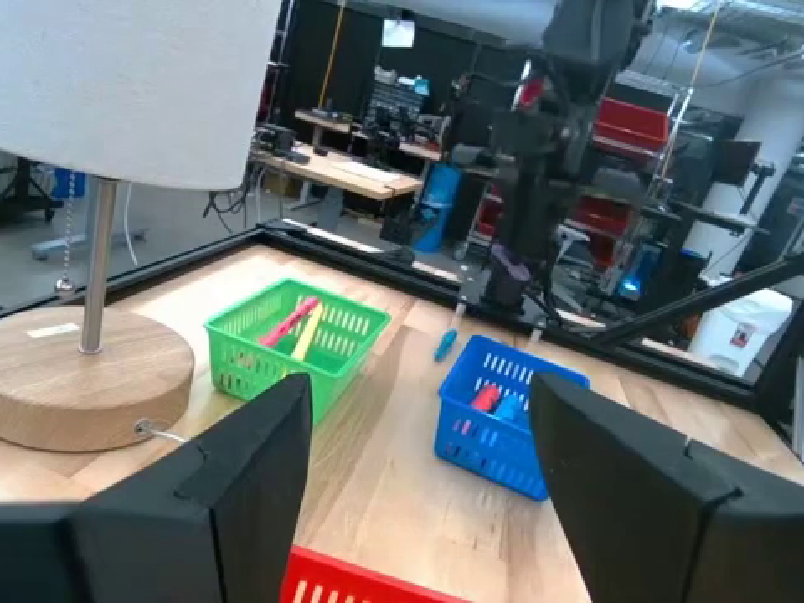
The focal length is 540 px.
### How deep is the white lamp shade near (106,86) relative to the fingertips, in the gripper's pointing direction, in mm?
It's 185 millimeters.

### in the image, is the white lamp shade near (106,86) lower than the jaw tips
No.

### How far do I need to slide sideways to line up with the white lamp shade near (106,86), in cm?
Close to 14.2 centimeters left.

